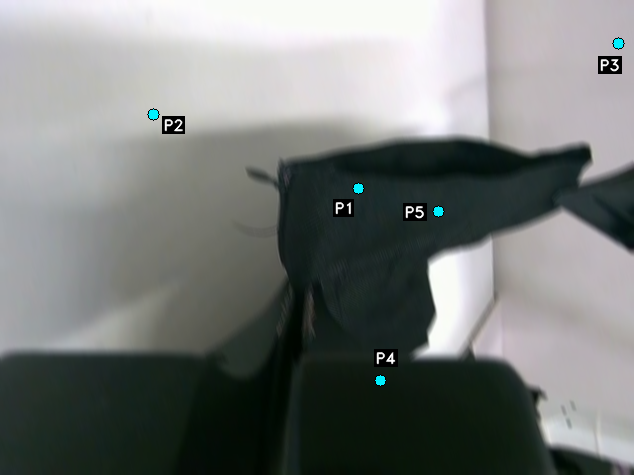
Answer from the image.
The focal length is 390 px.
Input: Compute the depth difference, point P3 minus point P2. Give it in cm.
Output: 34.3
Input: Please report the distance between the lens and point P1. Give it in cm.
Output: 15.7
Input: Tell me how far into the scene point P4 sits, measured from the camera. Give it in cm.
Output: 3.2
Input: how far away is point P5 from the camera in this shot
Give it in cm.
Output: 21.0
